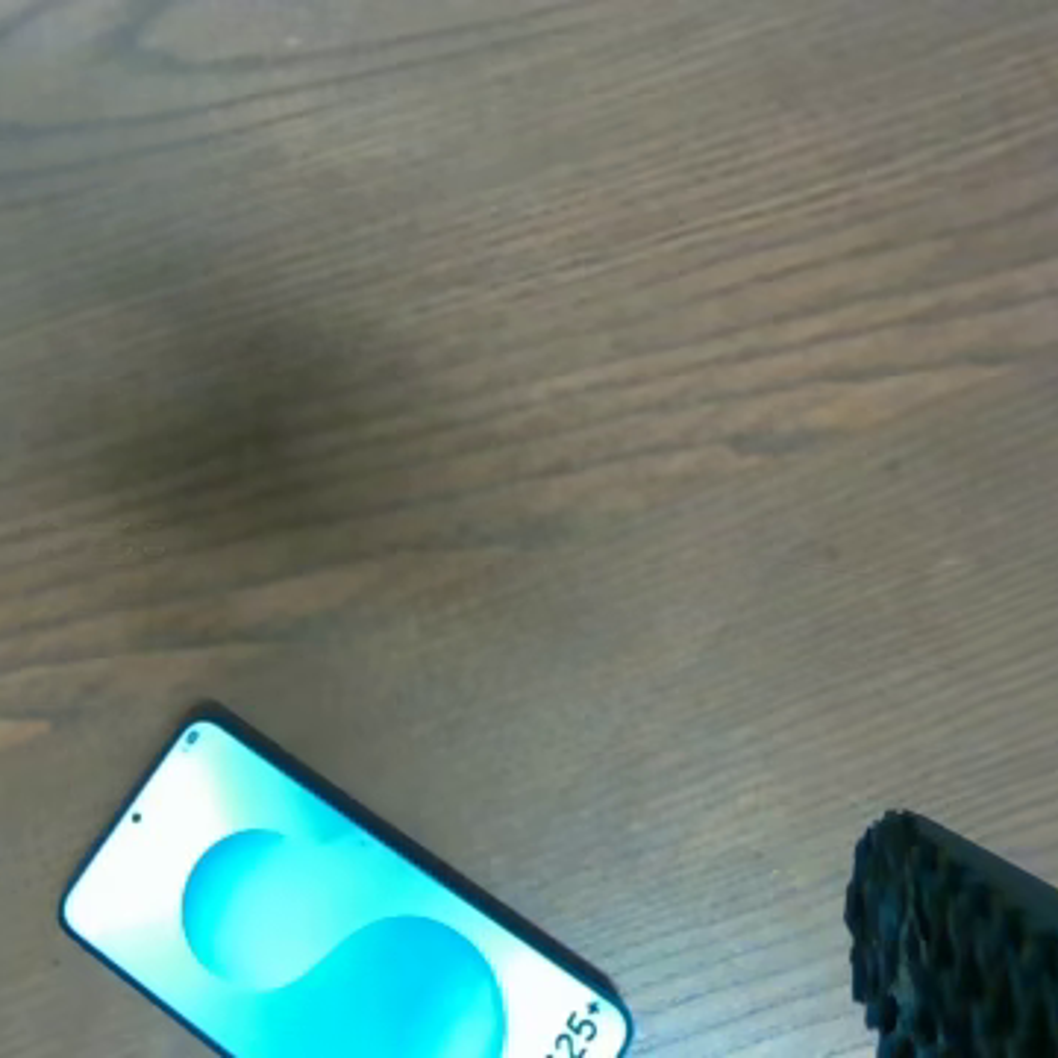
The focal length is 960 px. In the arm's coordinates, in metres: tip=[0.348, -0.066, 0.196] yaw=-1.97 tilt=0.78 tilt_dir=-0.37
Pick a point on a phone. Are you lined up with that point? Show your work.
Phone: at (283, 921)
Spot straight below the gripper: (418, 857)
Offset right in the image ≈ -0.039 m
Offset up in the image ≈ -0.019 m
Image right, in the arm's axes = (cos(yaw), sin(yaw)) = (cos(-1.97), sin(-1.97)) = (-0.389, -0.921)
Image up, in the arm's axes = (-sin(yaw), cos(yaw)) = (0.921, -0.389)
Move = offset right × image right + offset up × image up = -0.039 × (-0.389, -0.921) + (-0.019) × (0.921, -0.389) = (-0.002, 0.043) m
Goal = tip + move = (0.348, -0.066) + (-0.002, 0.043) = (0.346, -0.023) m
Distance to move = √((-0.002)² + 0.043²) = 0.043 m
Lined up (within 0.02 m)? 0.043 ≥ 0.02, so no
